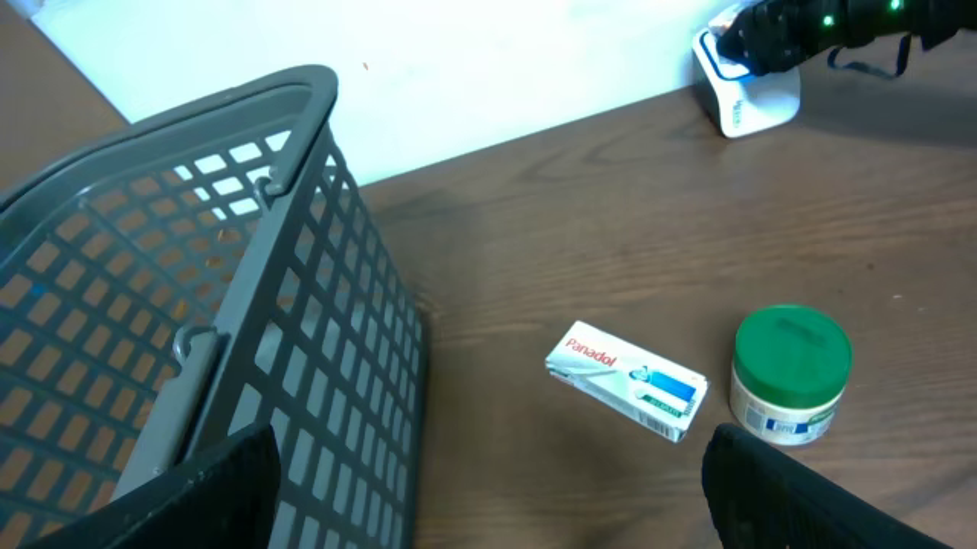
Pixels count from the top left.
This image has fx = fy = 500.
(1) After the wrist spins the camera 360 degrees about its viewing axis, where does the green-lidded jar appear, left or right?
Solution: right
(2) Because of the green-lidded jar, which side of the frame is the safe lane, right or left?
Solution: left
